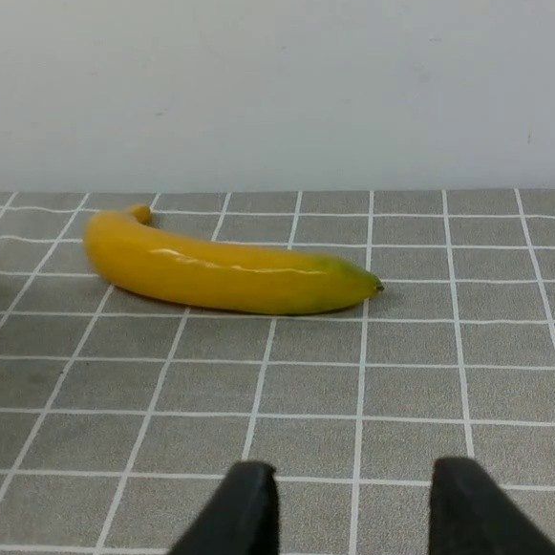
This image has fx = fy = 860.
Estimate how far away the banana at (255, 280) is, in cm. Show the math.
True span ≈ 15.8 cm
Endpoints: (84, 234), (348, 306)
Span in pixels = sqrt((348 - 84)^2 + (306 - 234)^2) = 274 px
Depth = focal length * true span / span in pixels = 860 * 15.8 / 274 = 49.6 cm
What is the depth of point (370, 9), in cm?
52.5
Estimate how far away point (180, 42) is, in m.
0.543
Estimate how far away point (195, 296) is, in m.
0.459
